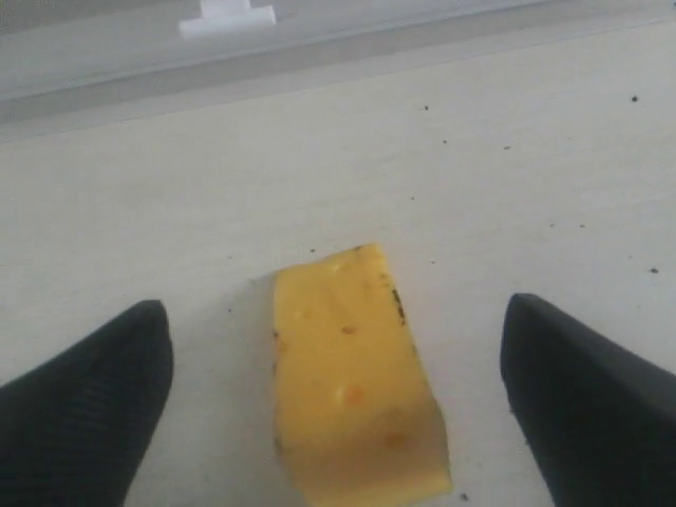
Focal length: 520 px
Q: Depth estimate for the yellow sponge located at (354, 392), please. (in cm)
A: about 9.9cm
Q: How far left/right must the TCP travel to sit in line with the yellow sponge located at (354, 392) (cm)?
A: 0.2cm to the right
